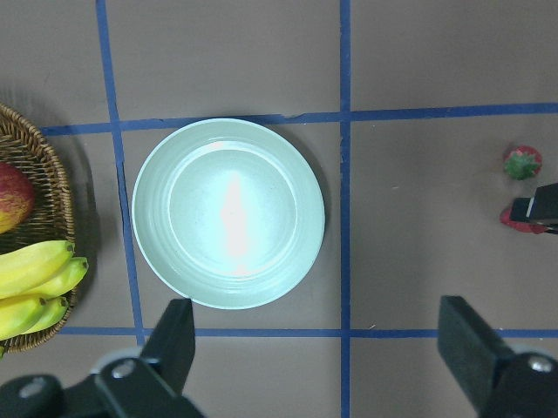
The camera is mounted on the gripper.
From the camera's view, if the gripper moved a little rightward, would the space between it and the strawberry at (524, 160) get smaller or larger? smaller
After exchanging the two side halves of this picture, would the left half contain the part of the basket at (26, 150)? no
